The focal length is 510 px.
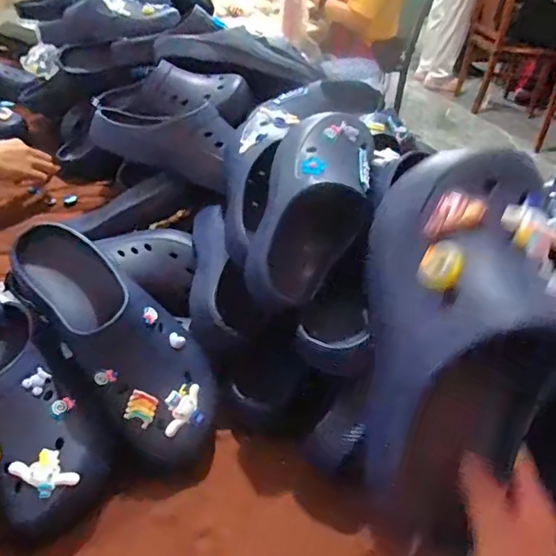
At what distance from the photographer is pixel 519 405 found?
31.7cm

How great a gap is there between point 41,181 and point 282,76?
1.583 feet

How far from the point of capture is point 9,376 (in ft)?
1.63

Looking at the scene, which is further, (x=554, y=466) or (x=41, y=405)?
(x=554, y=466)

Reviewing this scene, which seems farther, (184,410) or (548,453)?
(548,453)

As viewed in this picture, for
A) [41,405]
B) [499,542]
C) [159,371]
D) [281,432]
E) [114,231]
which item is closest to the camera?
[499,542]

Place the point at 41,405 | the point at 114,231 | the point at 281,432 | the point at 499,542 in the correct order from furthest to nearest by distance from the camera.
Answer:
1. the point at 114,231
2. the point at 281,432
3. the point at 41,405
4. the point at 499,542

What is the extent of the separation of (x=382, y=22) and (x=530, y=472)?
1979mm

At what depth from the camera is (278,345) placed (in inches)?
24.90

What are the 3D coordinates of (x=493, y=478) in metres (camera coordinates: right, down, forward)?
(0.134, 0.124, 0.315)

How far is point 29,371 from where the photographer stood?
0.51 metres

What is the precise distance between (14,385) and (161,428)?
148 mm

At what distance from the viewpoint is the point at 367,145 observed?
628mm

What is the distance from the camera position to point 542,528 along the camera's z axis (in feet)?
0.97

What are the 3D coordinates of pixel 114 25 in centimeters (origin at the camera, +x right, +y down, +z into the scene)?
(-36.8, -56.8, 114.6)

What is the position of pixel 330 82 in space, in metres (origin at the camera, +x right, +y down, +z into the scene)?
(0.092, -0.343, 0.894)

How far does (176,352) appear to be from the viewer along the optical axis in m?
0.56

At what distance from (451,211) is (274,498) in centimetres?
37.2

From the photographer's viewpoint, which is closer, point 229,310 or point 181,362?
point 181,362

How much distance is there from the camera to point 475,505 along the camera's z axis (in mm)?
313

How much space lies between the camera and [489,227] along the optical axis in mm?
321

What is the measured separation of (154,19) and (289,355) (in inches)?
32.78

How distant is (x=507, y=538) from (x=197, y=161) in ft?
1.96
